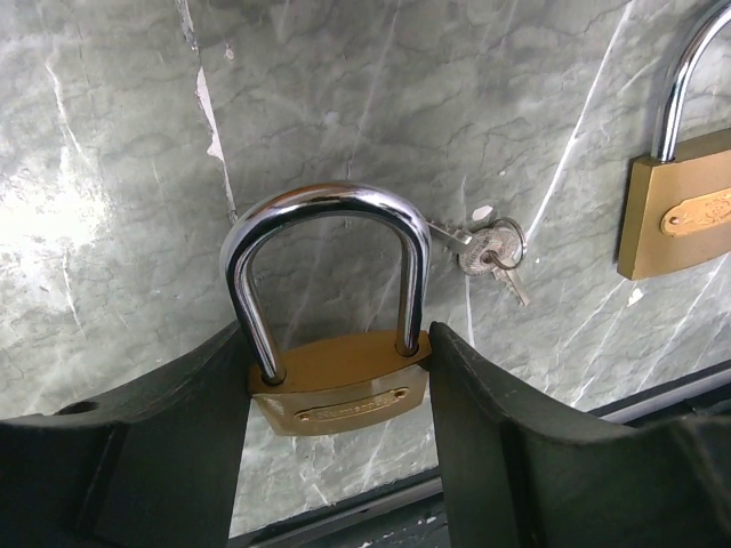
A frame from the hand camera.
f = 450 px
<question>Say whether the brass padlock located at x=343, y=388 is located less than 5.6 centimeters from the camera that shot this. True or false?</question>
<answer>False.</answer>
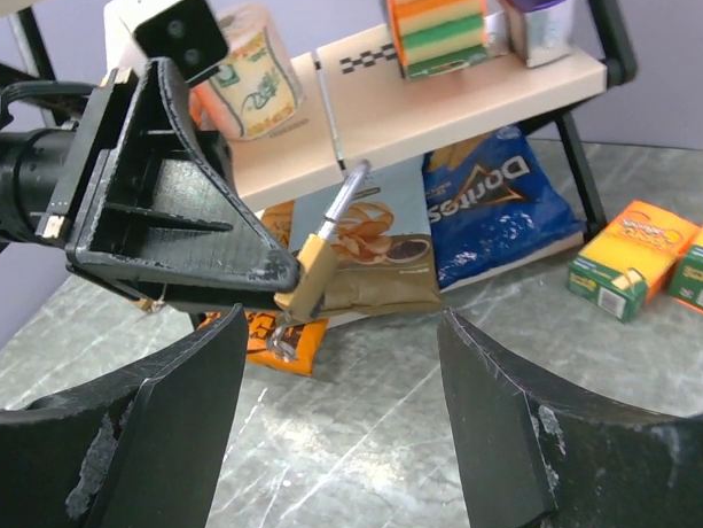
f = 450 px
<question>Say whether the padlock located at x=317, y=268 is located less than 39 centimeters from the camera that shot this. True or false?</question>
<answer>True.</answer>
